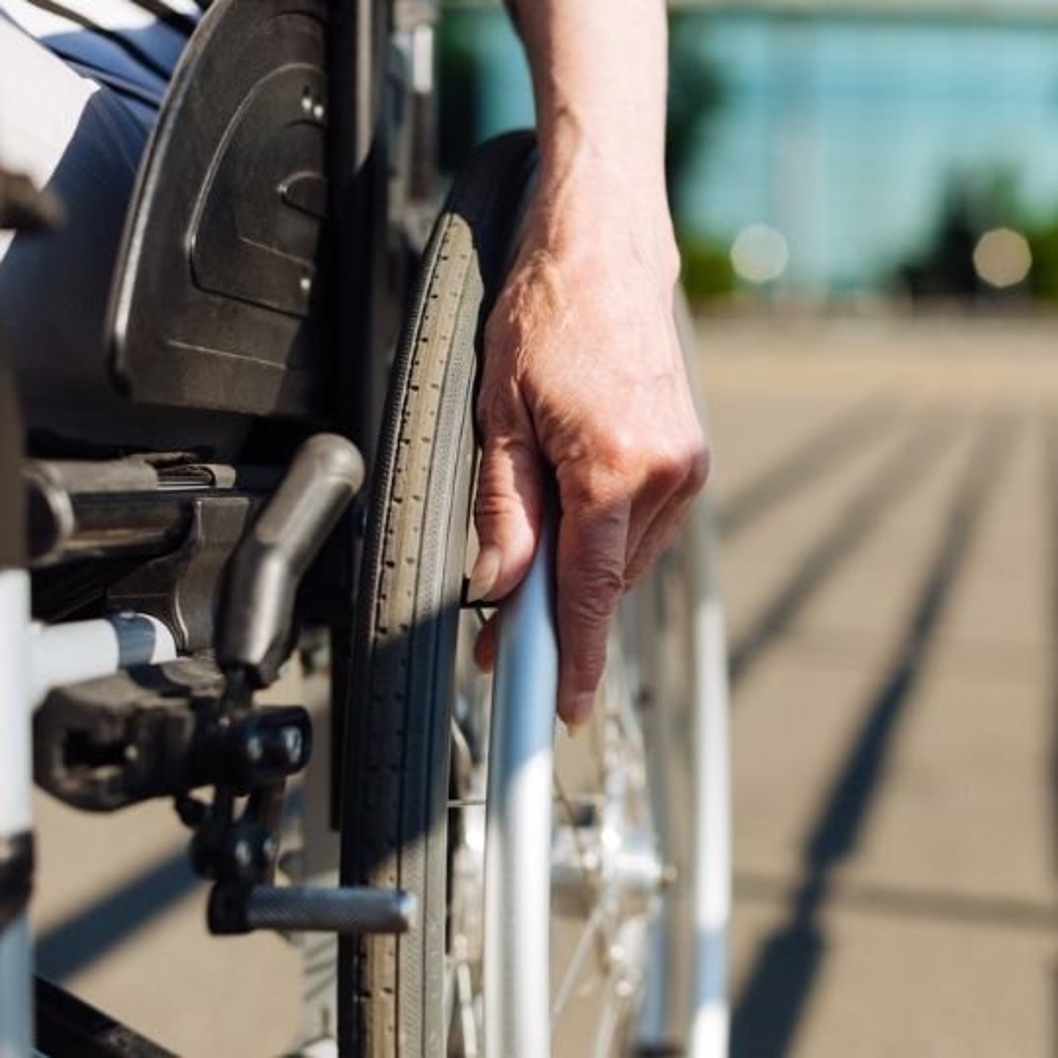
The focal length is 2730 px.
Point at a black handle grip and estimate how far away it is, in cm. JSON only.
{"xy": [283, 555], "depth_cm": 91.6}
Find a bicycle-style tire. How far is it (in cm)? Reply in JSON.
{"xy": [418, 612], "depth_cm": 101.0}
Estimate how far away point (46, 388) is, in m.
1.041
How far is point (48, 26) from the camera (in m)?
1.078
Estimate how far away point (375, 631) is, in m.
1.010
